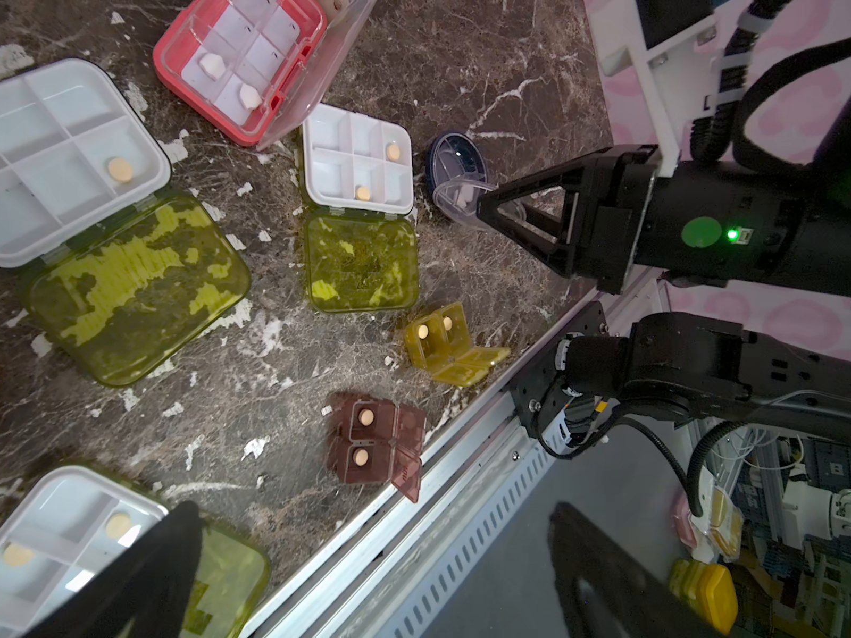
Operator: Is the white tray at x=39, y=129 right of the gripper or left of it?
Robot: Horizontally, the white tray at x=39, y=129 is offset from the gripper to the left.
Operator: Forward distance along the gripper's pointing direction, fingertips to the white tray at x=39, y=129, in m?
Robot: The remaining forward travel before the fingers are even with the white tray at x=39, y=129 is 0.127 metres.
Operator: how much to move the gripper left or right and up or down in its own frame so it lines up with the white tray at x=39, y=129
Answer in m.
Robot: In gripper coordinates, pointing the fingers straight at the white tray at x=39, y=129 calls for a shift of 0.158 metres to the left and 0.087 metres up.
